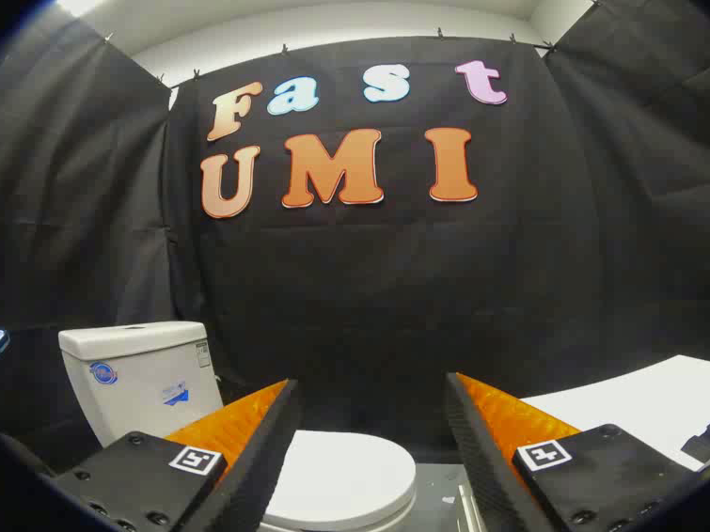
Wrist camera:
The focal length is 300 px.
Checking the spot at pixel (196,399) against the spot at pixel (449,182), the farther from the camera turns out to be the spot at pixel (449,182).
Measured from the camera, the spot at pixel (223,339) sits behind the spot at pixel (526,230) by 0.357 metres.
The spot at pixel (526,230) and the spot at pixel (223,339) are 1.412 metres apart.
